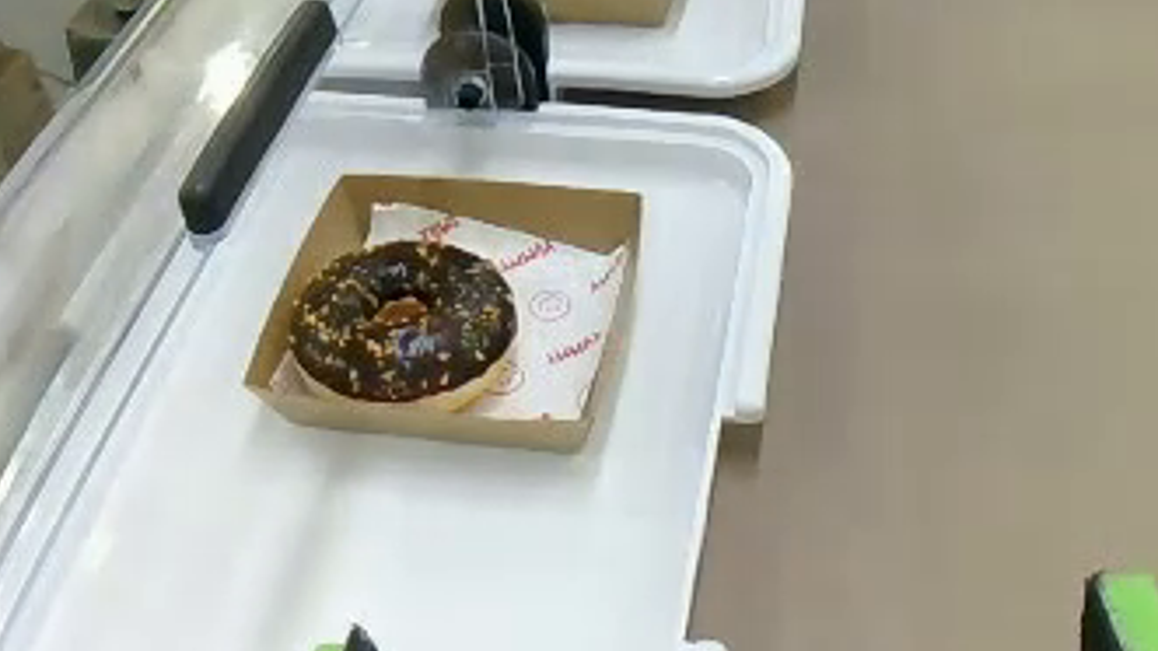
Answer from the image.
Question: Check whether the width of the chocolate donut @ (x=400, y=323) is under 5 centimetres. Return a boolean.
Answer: False

